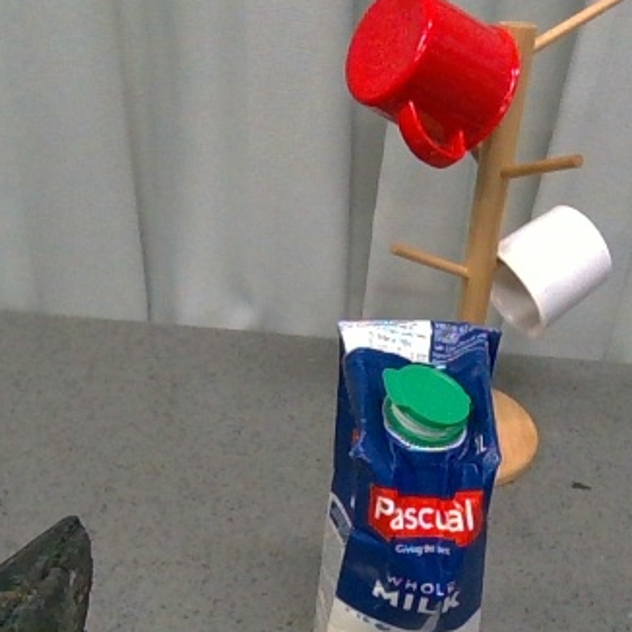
What would the red mug measure tip to tip (cm)?
=> 9.3 centimeters
What would the small white cup @ <555, 258> measure tip to tip (cm)?
=> 9.0 centimeters
will need to grip the red mug, how wide is it
Use cm.
=> 6.6 centimeters
Would you mind estimating how wide the small white cup @ <555, 258> is (cm)?
=> 6.3 centimeters
The red mug or the small white cup @ <555, 258>, farther from camera?
=> the small white cup
What is the direct line distance between the small white cup @ <555, 258> and the red mug @ <435, 68> (cm)?
=> 16.7 centimeters
